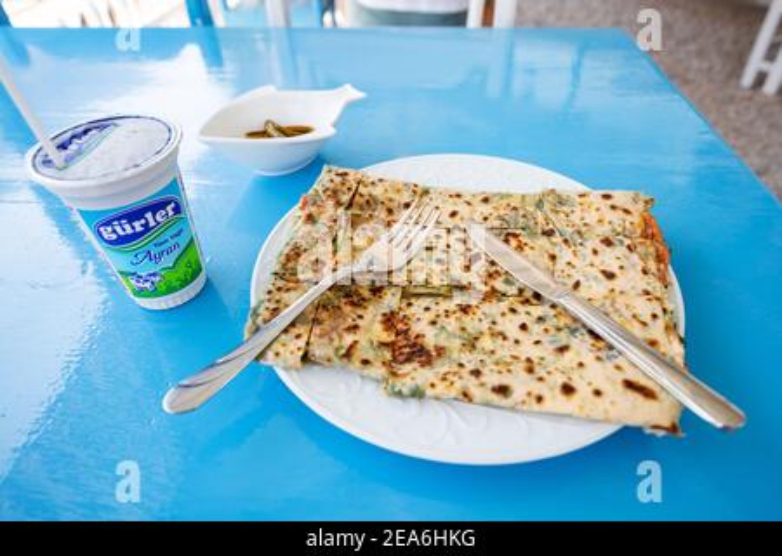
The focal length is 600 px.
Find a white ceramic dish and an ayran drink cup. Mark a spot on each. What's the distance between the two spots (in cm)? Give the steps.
White ceramic dish: pixel (438, 416), depth ≈ 31.2 cm
Ayran drink cup: pixel (129, 202), depth ≈ 33.7 cm
Gap in the image plane ≈ 20.5 cm
Depth gap = 33.7 - 31.2 = 2.5 cm
Distance = √(gap in the image plane² + depth gap²) = √(20.5² + 2.5²) = 20.7 cm
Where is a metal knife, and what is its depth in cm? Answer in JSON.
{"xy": [614, 336], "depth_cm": 32.9}
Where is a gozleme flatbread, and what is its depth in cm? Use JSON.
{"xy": [483, 301], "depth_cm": 36.4}
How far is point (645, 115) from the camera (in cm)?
56.9
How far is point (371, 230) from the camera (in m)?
0.409
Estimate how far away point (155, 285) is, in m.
0.380
